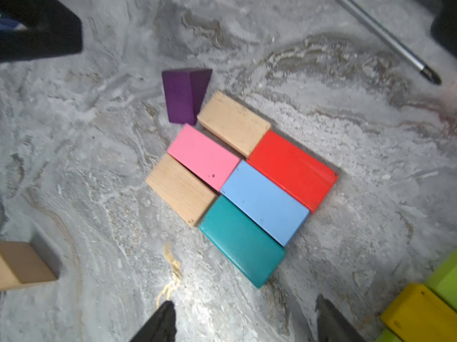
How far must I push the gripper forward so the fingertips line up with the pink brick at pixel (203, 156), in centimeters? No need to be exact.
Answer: Something like 10 cm.
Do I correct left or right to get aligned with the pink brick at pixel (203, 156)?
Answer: Left!
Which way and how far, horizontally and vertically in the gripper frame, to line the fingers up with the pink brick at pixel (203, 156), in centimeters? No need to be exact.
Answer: The gripper should go 4 cm left and 3 cm up.
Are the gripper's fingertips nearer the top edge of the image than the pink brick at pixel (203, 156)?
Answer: No.
